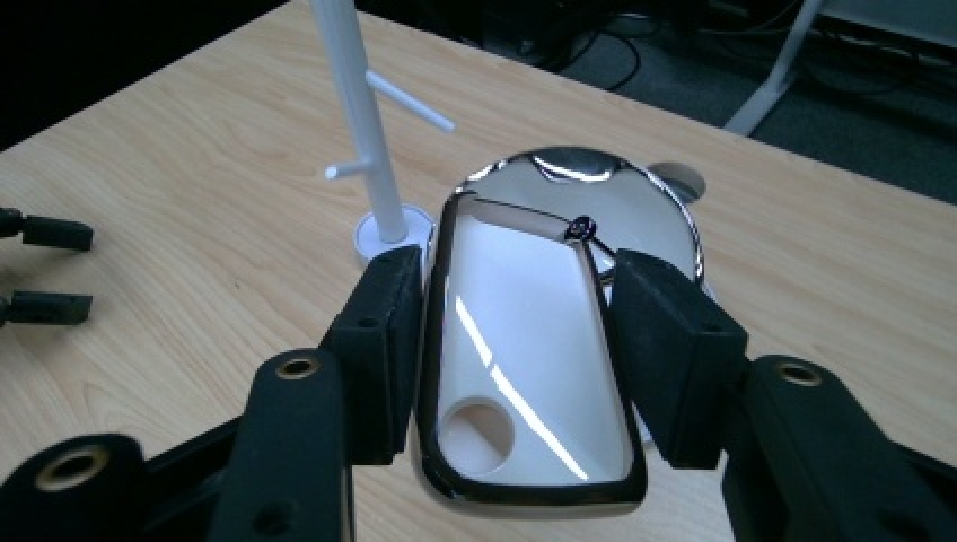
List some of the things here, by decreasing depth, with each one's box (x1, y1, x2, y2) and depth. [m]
white rack stand: [311, 0, 454, 262], 0.339 m
round silver mirror: [460, 147, 704, 285], 0.246 m

